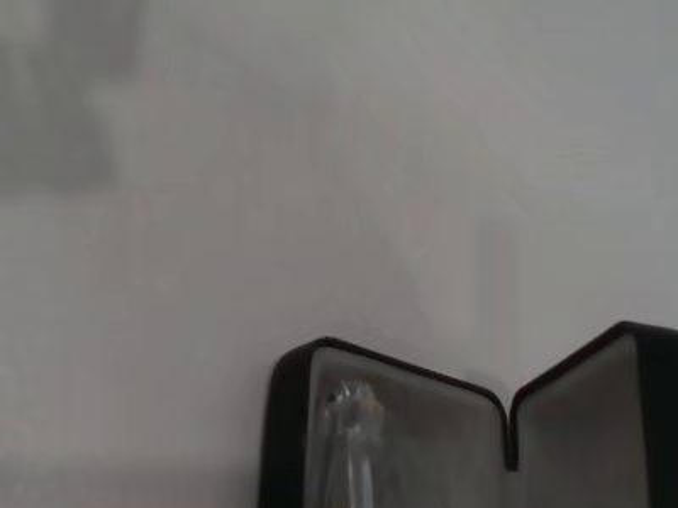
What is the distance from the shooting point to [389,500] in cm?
24.0

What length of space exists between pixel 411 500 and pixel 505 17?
0.578ft

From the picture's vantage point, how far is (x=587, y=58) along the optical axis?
0.370m

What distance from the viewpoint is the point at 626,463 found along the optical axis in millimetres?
209

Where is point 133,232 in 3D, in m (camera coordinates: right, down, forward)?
(-0.046, -0.005, 0.230)

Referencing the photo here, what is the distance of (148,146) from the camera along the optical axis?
0.785 feet

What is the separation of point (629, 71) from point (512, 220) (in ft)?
0.350

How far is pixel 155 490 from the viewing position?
0.710 ft

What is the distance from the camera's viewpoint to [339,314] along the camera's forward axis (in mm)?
261

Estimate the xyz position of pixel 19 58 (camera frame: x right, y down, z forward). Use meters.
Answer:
(-0.070, -0.043, 0.225)

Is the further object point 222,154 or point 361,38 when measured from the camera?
point 361,38

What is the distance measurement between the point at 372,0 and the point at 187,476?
6.09 inches

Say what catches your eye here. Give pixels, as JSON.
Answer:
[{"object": "clear glasses", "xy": [358, 485]}]

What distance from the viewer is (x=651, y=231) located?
0.363m

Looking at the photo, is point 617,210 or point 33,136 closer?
point 33,136

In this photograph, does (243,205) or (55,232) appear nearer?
(55,232)

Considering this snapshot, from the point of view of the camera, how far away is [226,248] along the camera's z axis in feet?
0.804

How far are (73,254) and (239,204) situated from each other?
0.047 meters
